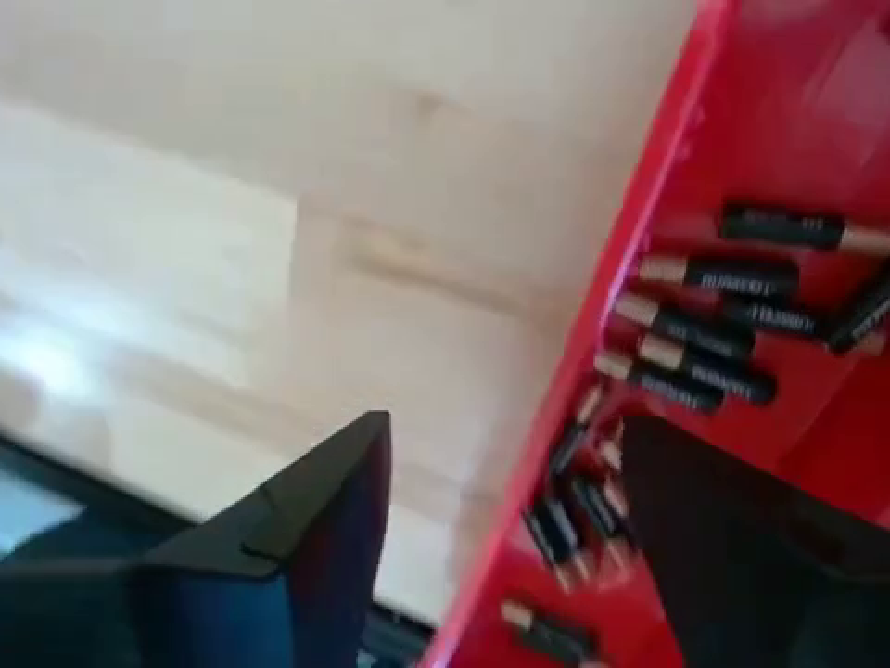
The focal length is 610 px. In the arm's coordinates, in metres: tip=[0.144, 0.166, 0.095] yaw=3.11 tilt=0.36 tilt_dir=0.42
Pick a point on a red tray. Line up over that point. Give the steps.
Red tray: pixel (807, 119)
Spot straight below the gripper: (593, 248)
Offset right in the picture ≈ 0.051 m
Offset up in the picture ≈ 0.041 m
Picture right, in the arm's axes = (cos(yaw), sin(yaw)) = (cos(3.11), sin(3.11)) = (-1.000, 0.032)
Picture up, in the arm's axes = (-sin(yaw), cos(yaw)) = (-0.032, -1.000)
Move = offset right * picture right + offset up * picture up = 0.051 * (-1.000, 0.032) + 0.041 * (-0.032, -1.000) = (-0.052, -0.039) m
Goal = tip + move = (0.144, 0.166) + (-0.052, -0.039) = (0.092, 0.127) m
Length of the move = sqrt((-0.052)^2 + (-0.039)^2) = 0.065 m
Lined up before the move (within 0.02 m)? 0.065 >= 0.02, so no
